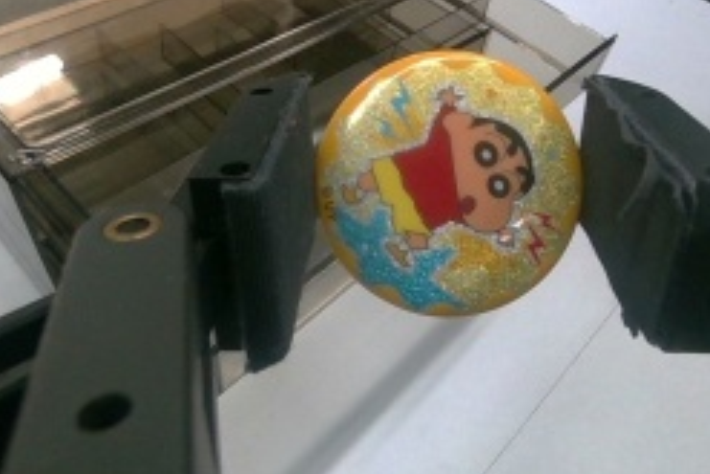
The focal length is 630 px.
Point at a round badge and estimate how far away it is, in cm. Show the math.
Position in the image: (449, 176)
Opposite edges: (317, 183), (579, 183)
Apparent span = 579 - 317 = 262 px
Physical span: about 4.0 cm
Depth = focal length * physical span / apparent span = 630 * 4.0 / 262 = 9.6 cm
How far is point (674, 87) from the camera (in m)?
0.44
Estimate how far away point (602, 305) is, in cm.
29.7
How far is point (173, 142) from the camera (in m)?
0.21
